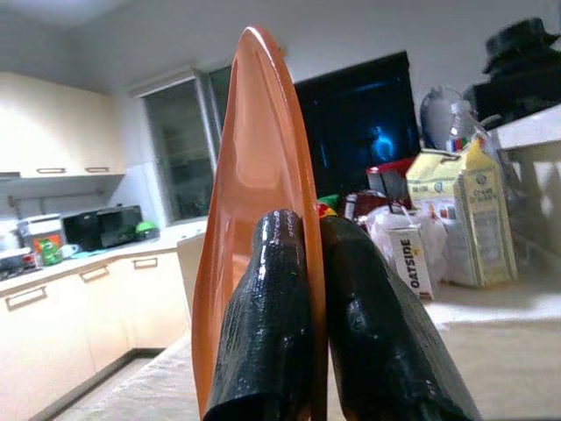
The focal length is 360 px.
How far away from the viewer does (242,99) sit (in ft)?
0.557

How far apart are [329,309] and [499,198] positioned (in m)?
0.570

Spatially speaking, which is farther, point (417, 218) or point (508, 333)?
point (417, 218)

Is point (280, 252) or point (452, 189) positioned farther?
point (452, 189)

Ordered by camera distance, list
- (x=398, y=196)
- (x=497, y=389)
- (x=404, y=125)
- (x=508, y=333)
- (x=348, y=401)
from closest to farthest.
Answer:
(x=348, y=401)
(x=497, y=389)
(x=508, y=333)
(x=398, y=196)
(x=404, y=125)

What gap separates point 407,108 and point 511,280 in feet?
1.537

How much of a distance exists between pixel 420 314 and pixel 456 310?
497mm

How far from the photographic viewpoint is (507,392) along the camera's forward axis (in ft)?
0.989

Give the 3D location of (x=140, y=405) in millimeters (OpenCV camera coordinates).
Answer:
(-149, 214, 377)

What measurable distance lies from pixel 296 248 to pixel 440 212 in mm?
572

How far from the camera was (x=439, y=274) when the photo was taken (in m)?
0.561

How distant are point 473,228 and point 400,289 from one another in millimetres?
543

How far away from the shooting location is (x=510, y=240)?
539mm

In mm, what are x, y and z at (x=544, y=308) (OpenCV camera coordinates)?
(340, 129, 446)

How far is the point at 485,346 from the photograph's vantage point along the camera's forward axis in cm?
38.1

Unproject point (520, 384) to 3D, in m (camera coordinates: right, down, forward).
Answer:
(0.213, 0.156, 0.308)

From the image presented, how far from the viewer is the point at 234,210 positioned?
0.203 m

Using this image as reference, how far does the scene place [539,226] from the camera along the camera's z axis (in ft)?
1.889

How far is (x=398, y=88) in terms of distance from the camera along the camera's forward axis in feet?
2.776

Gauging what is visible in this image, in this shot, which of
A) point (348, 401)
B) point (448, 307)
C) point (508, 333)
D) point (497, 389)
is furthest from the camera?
point (448, 307)

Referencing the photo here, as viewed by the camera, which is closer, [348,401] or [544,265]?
[348,401]

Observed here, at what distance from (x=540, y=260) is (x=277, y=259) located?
66.3cm

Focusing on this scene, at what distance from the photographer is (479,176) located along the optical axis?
0.527 meters
